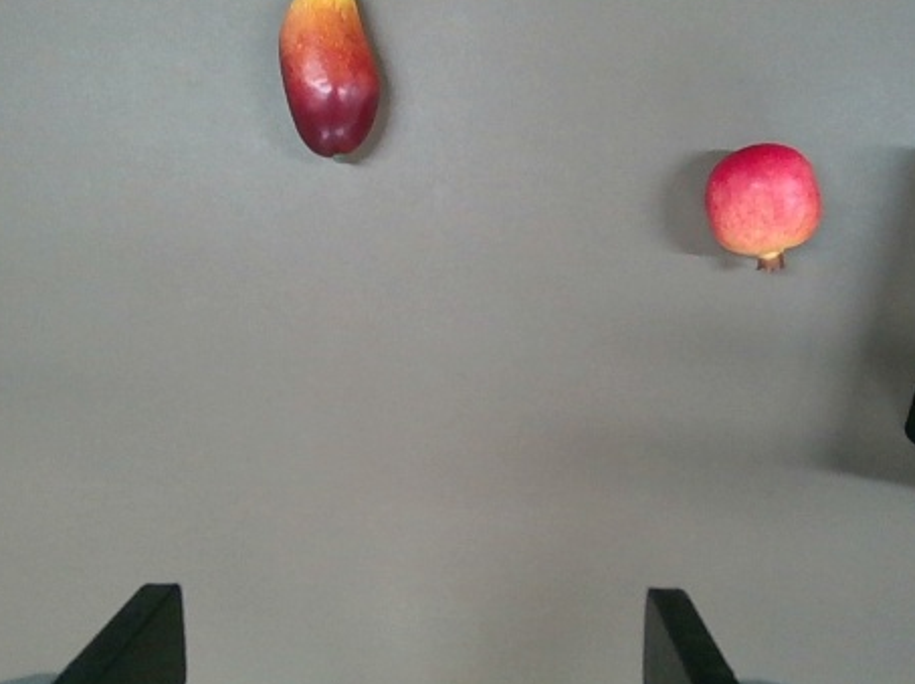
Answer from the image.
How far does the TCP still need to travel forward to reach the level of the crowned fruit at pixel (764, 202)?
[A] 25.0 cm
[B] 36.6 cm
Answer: [B]
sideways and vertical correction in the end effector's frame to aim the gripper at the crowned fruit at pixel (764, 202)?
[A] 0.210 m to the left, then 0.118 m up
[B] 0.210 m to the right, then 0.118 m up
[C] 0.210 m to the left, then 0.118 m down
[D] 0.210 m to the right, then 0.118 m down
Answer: [B]
